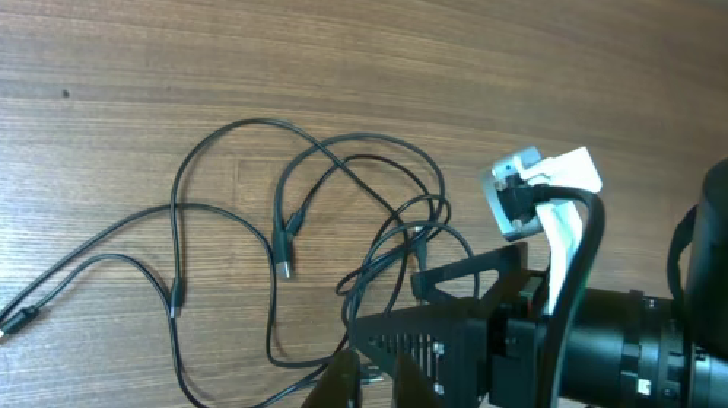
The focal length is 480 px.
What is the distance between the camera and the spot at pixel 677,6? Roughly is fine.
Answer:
about 0.62 meters
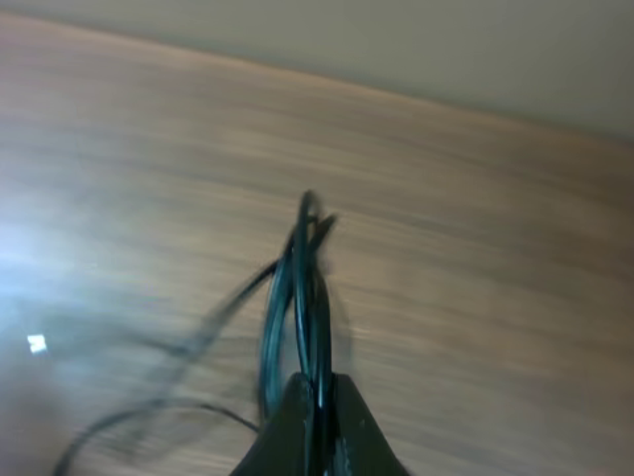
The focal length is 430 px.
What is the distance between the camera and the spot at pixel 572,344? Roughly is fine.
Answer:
about 0.45 meters
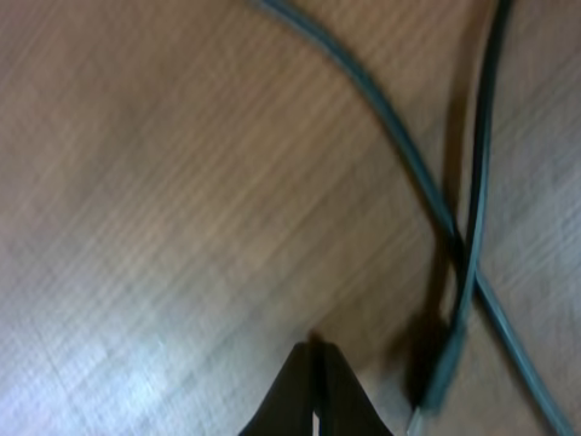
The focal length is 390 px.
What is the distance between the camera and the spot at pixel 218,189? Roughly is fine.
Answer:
about 0.10 meters
